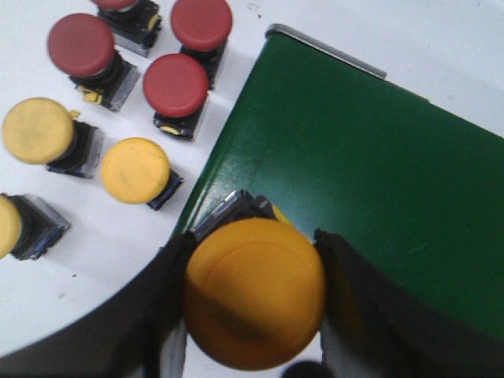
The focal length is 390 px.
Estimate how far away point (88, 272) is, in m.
0.282
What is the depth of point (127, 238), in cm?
28.8
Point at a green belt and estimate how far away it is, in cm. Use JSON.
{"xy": [371, 172], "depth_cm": 23.9}
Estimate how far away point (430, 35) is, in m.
0.331
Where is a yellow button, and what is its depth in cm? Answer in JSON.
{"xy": [253, 301], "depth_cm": 9.9}
